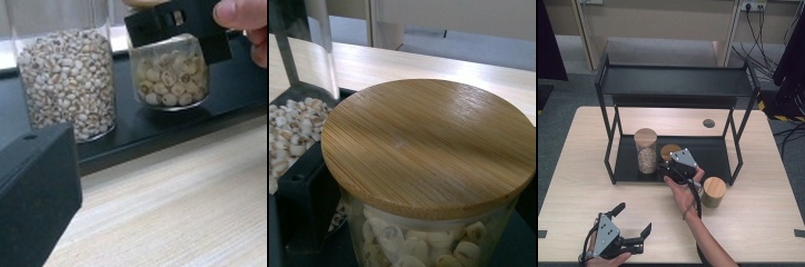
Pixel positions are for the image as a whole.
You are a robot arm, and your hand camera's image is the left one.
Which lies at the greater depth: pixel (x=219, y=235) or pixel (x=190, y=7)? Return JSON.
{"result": "pixel (x=190, y=7)"}
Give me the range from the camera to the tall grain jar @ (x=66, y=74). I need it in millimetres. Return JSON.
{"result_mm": 254}
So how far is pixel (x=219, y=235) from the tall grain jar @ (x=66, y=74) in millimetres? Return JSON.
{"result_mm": 142}
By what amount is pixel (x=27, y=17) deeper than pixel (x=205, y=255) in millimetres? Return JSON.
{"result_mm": 47}
